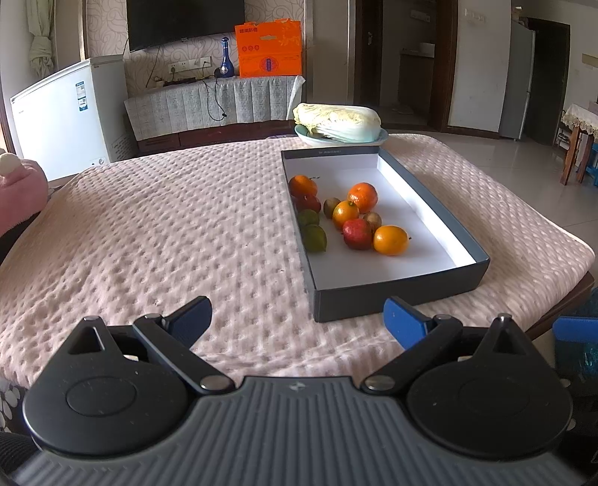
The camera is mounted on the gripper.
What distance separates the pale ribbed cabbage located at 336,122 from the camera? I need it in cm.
53.9 cm

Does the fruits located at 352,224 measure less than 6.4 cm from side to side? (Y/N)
Y

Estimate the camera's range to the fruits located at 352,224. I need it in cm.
29.1 cm

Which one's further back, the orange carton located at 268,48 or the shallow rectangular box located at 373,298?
The orange carton

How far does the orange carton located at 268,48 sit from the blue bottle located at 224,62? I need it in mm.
414 mm

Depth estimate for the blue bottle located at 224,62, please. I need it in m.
1.674 m

